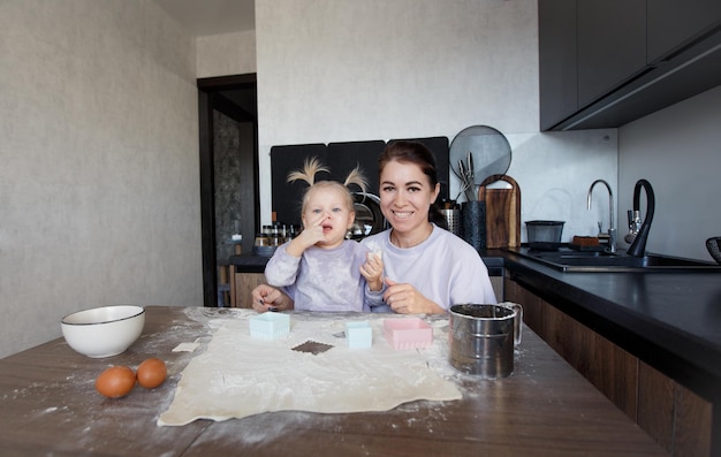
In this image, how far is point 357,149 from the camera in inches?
102

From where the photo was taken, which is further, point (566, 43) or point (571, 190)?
point (571, 190)

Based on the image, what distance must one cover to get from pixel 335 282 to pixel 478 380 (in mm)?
761

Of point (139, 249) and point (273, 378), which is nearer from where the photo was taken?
point (273, 378)

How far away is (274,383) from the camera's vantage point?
0.62 metres

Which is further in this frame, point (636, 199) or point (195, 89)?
point (195, 89)

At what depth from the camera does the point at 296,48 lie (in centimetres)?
265

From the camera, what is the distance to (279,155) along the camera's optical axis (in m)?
2.66

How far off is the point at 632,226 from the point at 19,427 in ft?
7.17

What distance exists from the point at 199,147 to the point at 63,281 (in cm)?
194

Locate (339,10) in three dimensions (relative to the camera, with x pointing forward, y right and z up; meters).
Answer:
(2.58, -0.15, 1.49)

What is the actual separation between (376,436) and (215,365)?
36 centimetres

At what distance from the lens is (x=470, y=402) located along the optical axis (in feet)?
1.84

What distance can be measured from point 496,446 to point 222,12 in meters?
3.81

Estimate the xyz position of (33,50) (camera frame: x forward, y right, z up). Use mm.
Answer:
(2139, -1850, 1011)

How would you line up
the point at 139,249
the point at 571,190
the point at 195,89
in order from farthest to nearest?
the point at 195,89 > the point at 139,249 > the point at 571,190

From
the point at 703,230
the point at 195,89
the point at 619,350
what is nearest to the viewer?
the point at 619,350

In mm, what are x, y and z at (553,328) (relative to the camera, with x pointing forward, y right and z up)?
(1408, 720, -374)

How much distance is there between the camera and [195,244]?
149 inches

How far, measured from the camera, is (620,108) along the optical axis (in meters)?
1.87

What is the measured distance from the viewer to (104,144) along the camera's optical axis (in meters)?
2.67

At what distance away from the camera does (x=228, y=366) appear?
0.69m

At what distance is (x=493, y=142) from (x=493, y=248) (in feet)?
2.24
